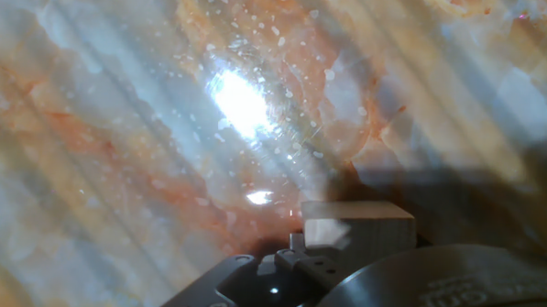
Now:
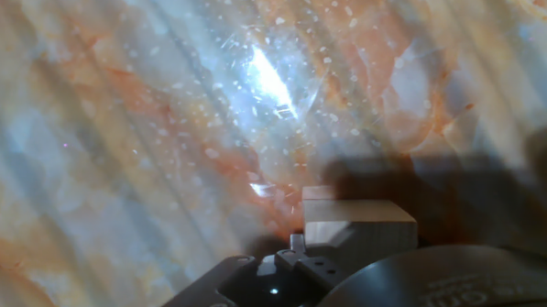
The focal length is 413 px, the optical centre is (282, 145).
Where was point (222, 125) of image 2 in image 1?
[165, 154]
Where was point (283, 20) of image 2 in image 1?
[214, 46]
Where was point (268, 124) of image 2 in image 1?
[211, 148]
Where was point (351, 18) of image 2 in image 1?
[279, 37]
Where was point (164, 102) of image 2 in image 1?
[105, 138]
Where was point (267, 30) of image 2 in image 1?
[199, 57]
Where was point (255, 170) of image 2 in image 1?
[203, 196]
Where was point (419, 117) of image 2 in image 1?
[356, 125]
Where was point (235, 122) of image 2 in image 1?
[179, 150]
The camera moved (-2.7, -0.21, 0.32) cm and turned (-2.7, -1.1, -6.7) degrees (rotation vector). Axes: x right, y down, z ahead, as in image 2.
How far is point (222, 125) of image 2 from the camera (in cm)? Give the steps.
Same point in image 1: (165, 154)
Lens distortion: small
Corrected for the turn = (165, 154) rotated by (2.7, 1.1, 6.7) degrees = (174, 121)
Shift in x = 174 - 222 = -48 px
Pixels from centre = 174 - 282 = -108 px
Depth = (focal length * move right - pixels from centre * move ahead) / shift = (413 * (-2.7) - (-108) * 0.32) / (-48) = (-1115.1 - (-34.56)) / (-48) = -1080.54 / (-48) = 22.5 cm
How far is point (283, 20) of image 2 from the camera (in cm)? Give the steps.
Same point in image 1: (214, 46)
Lens distortion: small
Corrected for the turn = (214, 46) rotated by (2.7, 1.1, 6.7) degrees = (235, 19)
Shift in x = 235 - 283 = -48 px
Pixels from centre = 235 - 282 = -47 px
Depth = (focal length * move right - pixels from centre * move ahead) / shift = (413 * (-2.7) - (-47) * 0.32) / (-48) = (-1115.1 - (-15.04)) / (-48) = -1100.06 / (-48) = 22.9 cm
